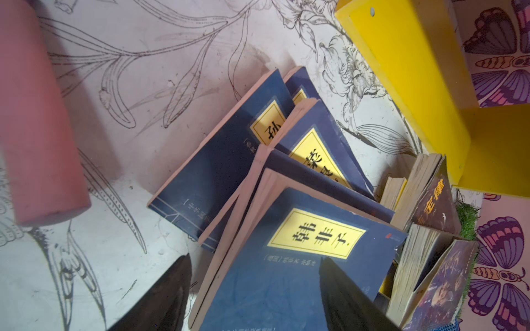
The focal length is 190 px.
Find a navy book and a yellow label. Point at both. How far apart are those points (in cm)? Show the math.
Navy book: pixel (194, 194), depth ≈ 12.9 cm
Yellow label: pixel (308, 232), depth ≈ 12.7 cm
Difference in the image plane ≈ 8.2 cm
Depth difference = 12.9 − 12.7 = 0.2 cm
Total distance = √(difference in the image plane² + depth difference²) = √(8.2² + 0.2²) = 8.2 cm
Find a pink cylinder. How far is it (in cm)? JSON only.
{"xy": [45, 171], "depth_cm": 8.4}
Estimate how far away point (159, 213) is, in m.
0.12
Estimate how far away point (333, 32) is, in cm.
21.2
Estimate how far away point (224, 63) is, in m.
0.15
